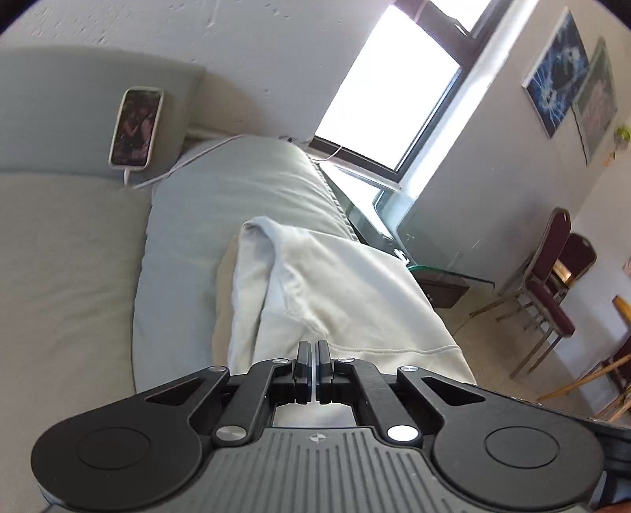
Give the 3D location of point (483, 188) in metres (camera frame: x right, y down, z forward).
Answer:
(0.778, -0.417, 1.188)

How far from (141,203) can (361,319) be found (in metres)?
0.40

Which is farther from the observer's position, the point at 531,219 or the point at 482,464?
the point at 531,219

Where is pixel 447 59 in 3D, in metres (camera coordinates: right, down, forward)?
(0.489, -0.829, 0.807)

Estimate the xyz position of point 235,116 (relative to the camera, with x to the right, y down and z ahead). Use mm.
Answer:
(-211, -402, 633)

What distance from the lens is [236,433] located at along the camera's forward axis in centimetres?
5.8

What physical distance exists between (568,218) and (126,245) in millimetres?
1998

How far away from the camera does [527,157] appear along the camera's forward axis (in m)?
1.14

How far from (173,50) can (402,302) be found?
2.282ft

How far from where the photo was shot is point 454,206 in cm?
119.5

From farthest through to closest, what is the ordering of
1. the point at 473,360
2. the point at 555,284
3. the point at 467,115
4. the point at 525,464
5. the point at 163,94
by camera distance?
1. the point at 555,284
2. the point at 473,360
3. the point at 467,115
4. the point at 163,94
5. the point at 525,464

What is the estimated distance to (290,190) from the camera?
433 millimetres

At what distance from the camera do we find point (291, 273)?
0.23 metres

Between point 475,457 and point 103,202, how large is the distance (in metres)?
0.51

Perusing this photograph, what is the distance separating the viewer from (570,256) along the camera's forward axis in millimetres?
1915

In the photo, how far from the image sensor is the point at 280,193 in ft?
1.36

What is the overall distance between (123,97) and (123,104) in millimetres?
16

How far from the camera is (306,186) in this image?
1.520 ft

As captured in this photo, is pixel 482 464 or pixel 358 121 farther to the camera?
pixel 358 121

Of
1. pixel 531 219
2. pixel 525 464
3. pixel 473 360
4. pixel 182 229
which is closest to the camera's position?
pixel 525 464

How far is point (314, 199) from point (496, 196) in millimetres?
1272

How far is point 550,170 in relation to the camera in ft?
4.25

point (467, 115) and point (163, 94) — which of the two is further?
point (467, 115)
